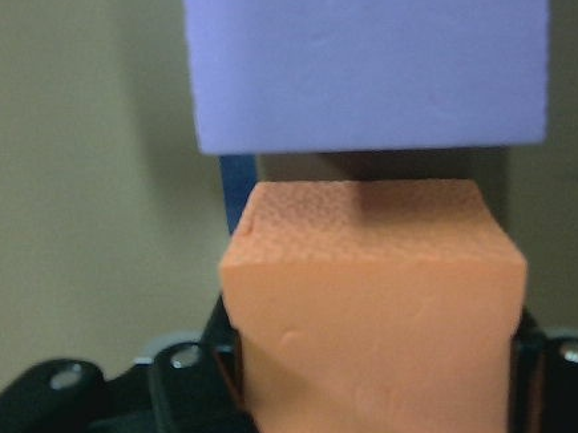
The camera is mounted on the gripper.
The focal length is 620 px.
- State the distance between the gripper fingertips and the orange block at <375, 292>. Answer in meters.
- The orange block at <375, 292> is 0.040 m away.
